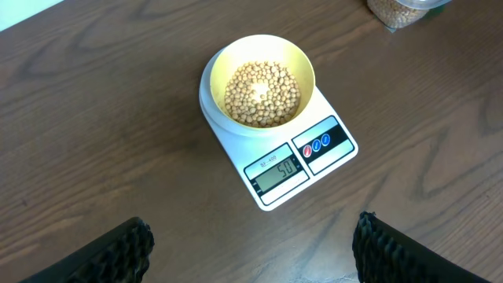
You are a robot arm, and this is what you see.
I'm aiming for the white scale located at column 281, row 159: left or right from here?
Hmm, right.
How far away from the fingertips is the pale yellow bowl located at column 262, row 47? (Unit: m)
0.266 metres away.
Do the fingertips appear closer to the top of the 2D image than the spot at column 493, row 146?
No.
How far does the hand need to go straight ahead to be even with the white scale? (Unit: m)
Still 0.212 metres.
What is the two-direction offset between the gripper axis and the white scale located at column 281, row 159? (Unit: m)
It's 0.037 metres right and 0.092 metres down in the gripper's frame.
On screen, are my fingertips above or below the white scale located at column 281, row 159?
The fingertips appear below the white scale located at column 281, row 159 in the picture.
